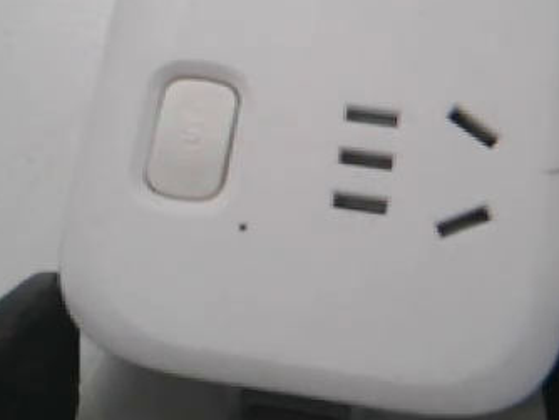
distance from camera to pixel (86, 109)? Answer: 14.7 cm.
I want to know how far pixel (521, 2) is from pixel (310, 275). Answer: 4.8 cm.
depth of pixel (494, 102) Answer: 10.8 cm.
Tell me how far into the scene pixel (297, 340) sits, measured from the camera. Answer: 10.2 cm.
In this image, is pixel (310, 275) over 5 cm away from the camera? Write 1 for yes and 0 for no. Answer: 1
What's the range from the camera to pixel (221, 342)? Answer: 10.3 cm.
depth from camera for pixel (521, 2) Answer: 11.1 cm.
